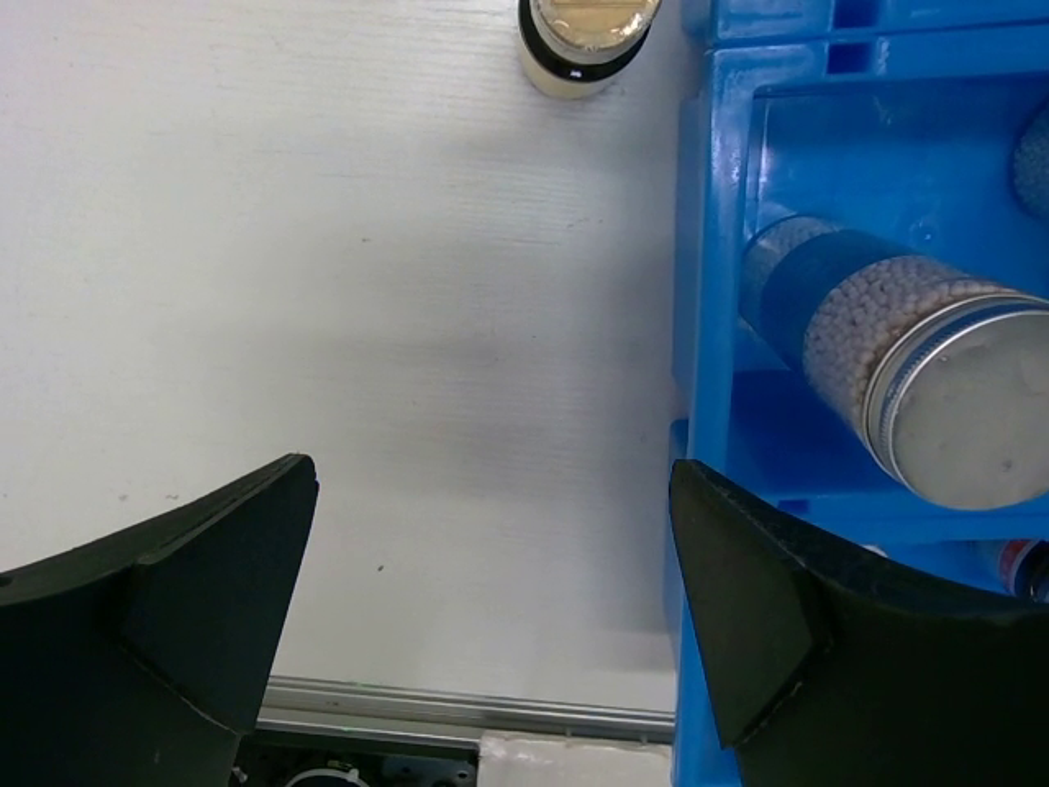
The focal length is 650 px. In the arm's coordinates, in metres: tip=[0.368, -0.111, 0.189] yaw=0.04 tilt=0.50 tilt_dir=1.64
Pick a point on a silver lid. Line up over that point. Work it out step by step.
Silver lid: pixel (959, 389)
Where the gripper would land: (510, 298)
Gap right in the picture ≈ 0.117 m
Gap up in the picture ≈ 0.014 m, after correcting for the viewing angle (in raw pixels, the point is below the landing spot)
Picture right, in the arm's axes = (cos(yaw), sin(yaw)) = (cos(0.04), sin(0.04)) = (0.999, 0.040)
Picture up, in the arm's axes = (-sin(yaw), cos(yaw)) = (-0.040, 0.999)
Move = gap right × picture right + gap up × picture up = 0.117 × (0.999, 0.040) + 0.014 × (-0.040, 0.999) = (0.116, 0.019) m
Goal = tip + move = (0.368, -0.111) + (0.116, 0.019) = (0.484, -0.092) m
Length of the move = √(0.116² + 0.019²) = 0.118 m
Lined up before moving (within 0.02 m)? 0.118 ≥ 0.02, so no
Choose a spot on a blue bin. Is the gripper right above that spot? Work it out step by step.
Blue bin: pixel (882, 135)
Where the gripper would land: (510, 298)
Gap right in the picture ≈ 0.160 m
Gap up in the picture ≈ 0.075 m
Picture right, in the arm's axes = (cos(yaw), sin(yaw)) = (cos(0.04), sin(0.04)) = (0.999, 0.040)
Picture up, in the arm's axes = (-sin(yaw), cos(yaw)) = (-0.040, 0.999)
Move = gap right × picture right + gap up × picture up = 0.160 × (0.999, 0.040) + 0.075 × (-0.040, 0.999) = (0.157, 0.081) m
Goal = tip + move = (0.368, -0.111) + (0.157, 0.081) = (0.525, -0.030) m
Length of the move = √(0.157² + 0.081²) = 0.177 m
Lined up (within 0.02 m)? 0.177 ≥ 0.02, so no
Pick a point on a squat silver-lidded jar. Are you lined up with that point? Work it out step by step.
Squat silver-lidded jar: pixel (926, 353)
Where the gripper would land: (510, 298)
Gap right in the picture ≈ 0.108 m
Gap up in the picture ≈ 0.023 m, after correcting for the viewing angle (in raw pixels, the point is below the landing spot)
Picture right, in the arm's axes = (cos(yaw), sin(yaw)) = (cos(0.04), sin(0.04)) = (0.999, 0.040)
Picture up, in the arm's axes = (-sin(yaw), cos(yaw)) = (-0.040, 0.999)
Move = gap right × picture right + gap up × picture up = 0.108 × (0.999, 0.040) + 0.023 × (-0.040, 0.999) = (0.107, 0.027) m
Goal = tip + move = (0.368, -0.111) + (0.107, 0.027) = (0.475, -0.084) m
Length of the move = √(0.107² + 0.027²) = 0.110 m
Lined up (within 0.02 m)? 0.110 ≥ 0.02, so no
